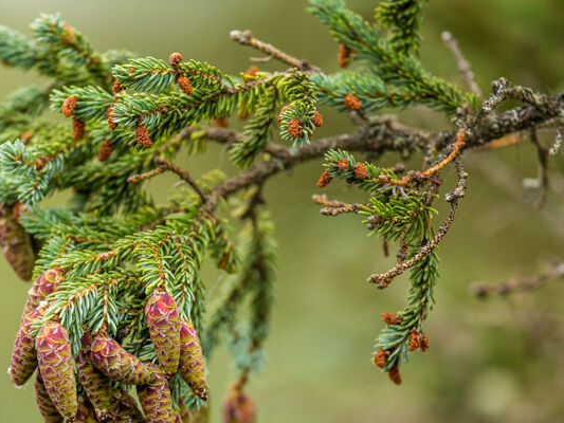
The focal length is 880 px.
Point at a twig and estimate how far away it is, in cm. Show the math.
Position in the image: (433, 241)
Endpoints: (383, 288), (466, 173)
Span in the image = sqrt((466 - 383)^2 + (288 - 173)^2) = 142 px
Actual span: about 5.6 cm
Depth = focal length * actual span / span in the image = 880 * 5.6 / 142 = 34.7 cm
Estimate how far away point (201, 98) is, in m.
0.399
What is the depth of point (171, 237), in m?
0.411
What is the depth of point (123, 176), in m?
0.455
